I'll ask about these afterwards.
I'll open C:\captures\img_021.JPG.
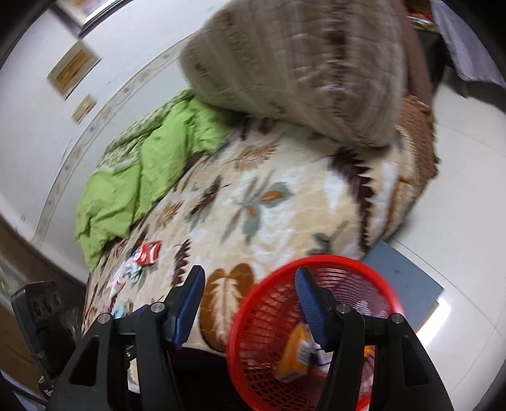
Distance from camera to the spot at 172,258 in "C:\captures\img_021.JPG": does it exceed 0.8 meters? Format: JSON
{"answer": false}
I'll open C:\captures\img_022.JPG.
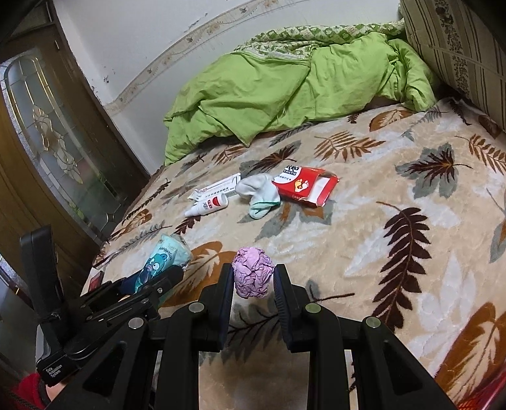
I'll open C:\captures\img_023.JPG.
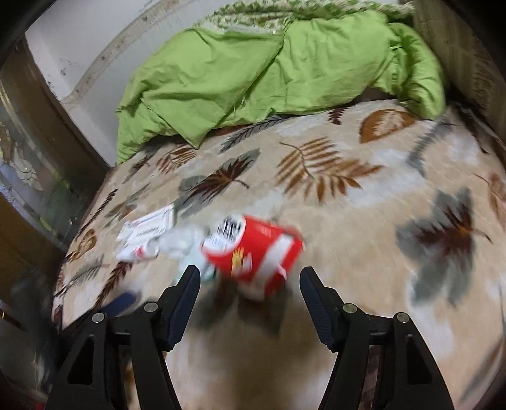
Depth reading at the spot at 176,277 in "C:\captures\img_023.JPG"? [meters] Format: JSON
{"answer_m": 0.232}
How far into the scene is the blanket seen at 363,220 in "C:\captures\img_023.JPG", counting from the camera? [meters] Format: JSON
{"answer_m": 0.184}
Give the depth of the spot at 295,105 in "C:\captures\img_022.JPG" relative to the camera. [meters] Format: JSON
{"answer_m": 0.568}
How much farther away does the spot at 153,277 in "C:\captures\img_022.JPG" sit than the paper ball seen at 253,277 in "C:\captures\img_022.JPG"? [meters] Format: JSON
{"answer_m": 0.059}
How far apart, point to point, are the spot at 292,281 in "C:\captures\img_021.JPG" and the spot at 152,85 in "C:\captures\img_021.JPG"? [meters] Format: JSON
{"answer_m": 1.160}
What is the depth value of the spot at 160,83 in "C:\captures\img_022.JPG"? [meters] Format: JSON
{"answer_m": 0.871}
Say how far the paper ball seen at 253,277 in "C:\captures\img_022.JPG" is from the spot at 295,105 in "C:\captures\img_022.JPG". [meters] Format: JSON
{"answer_m": 0.595}
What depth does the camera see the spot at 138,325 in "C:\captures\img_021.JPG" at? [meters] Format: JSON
{"answer_m": 0.064}
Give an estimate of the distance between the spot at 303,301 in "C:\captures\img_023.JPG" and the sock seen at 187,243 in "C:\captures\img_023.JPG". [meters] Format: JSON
{"answer_m": 0.139}
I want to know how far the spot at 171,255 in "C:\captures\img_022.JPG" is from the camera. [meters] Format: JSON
{"answer_m": 0.185}
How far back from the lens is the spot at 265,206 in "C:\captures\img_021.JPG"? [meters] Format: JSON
{"answer_m": 0.343}
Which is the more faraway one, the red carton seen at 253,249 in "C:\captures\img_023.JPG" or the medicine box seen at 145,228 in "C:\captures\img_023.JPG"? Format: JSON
{"answer": "medicine box"}
